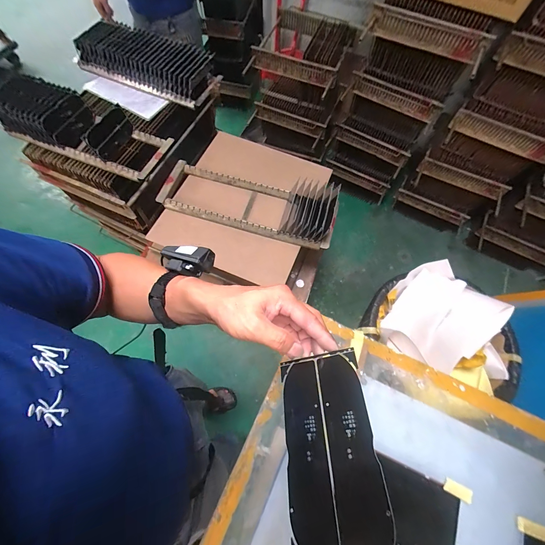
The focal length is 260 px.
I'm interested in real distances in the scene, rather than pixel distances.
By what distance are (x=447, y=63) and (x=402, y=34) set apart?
0.20m

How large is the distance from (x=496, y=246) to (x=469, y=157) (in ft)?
1.97

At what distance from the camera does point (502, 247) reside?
1.51 meters

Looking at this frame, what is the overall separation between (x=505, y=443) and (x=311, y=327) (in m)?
0.54

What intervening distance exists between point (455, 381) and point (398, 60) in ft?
4.03

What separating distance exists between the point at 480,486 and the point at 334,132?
149.9 cm

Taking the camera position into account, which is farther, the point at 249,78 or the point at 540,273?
the point at 249,78

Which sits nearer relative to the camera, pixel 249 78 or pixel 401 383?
pixel 401 383

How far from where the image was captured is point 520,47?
89.3 centimetres

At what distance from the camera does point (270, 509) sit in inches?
18.20

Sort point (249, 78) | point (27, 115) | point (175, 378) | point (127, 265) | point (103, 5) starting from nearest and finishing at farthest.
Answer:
point (127, 265) < point (175, 378) < point (27, 115) < point (103, 5) < point (249, 78)

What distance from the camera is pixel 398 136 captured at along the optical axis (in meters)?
1.35

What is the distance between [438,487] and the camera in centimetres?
47.1

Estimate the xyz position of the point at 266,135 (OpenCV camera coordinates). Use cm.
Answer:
(-3.7, -86.5, 164.1)

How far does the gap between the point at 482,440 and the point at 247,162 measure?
99.9cm

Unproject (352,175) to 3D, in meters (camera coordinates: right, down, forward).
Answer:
(0.498, -0.606, 1.624)

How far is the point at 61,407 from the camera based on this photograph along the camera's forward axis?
0.20 meters

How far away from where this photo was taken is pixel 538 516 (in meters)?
0.46

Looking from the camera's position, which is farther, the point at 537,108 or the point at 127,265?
the point at 537,108

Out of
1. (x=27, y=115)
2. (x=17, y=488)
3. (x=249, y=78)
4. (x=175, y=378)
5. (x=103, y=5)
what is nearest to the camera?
(x=17, y=488)

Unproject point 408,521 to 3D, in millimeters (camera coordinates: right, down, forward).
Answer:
(239, 435, 455)

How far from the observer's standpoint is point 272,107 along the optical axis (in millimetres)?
1431

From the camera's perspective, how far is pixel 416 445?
0.50 metres
